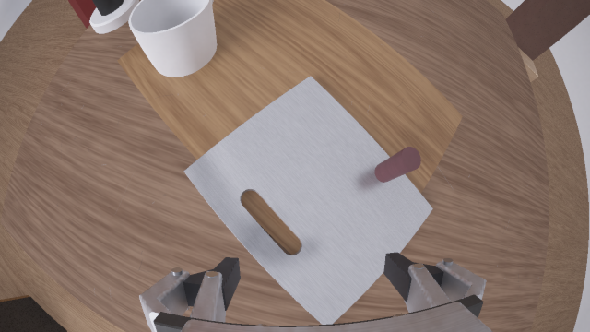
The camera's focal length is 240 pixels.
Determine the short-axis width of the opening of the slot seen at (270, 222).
1.8 cm
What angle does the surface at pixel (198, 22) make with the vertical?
0°
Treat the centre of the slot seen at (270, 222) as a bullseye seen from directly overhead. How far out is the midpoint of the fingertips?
3.0 cm
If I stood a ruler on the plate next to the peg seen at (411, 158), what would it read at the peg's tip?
5.2 cm
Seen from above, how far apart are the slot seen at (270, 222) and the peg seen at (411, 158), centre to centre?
12.1 cm
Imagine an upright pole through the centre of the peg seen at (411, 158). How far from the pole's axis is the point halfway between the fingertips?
11.8 cm
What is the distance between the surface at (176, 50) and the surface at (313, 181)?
18.7 cm
